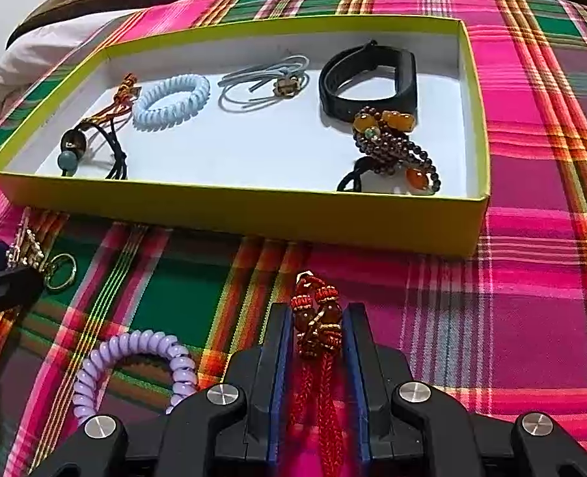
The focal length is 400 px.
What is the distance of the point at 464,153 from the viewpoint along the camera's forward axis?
174 mm

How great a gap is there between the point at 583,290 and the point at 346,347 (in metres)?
0.097

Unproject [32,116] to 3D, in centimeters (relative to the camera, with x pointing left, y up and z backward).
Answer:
(18.6, 8.3, -23.1)

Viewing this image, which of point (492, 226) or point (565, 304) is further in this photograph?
point (492, 226)

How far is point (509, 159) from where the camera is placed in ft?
0.551

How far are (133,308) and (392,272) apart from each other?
107 mm

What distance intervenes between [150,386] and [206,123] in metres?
0.151

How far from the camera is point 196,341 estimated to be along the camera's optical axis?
0.477 feet

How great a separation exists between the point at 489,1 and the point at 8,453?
0.446 m

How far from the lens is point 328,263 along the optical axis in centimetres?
15.5

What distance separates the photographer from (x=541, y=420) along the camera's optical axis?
0.064 m

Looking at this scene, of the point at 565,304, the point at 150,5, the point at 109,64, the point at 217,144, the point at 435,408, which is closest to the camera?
the point at 435,408

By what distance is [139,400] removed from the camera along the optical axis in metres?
0.133

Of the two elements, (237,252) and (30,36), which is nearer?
(237,252)

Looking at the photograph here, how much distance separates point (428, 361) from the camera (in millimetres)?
125

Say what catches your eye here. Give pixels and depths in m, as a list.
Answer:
- red knotted charm (316, 332): 0.124 m

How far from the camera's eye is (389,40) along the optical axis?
0.220 m

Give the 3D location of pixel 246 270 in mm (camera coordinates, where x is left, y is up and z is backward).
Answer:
(19, -13, -160)
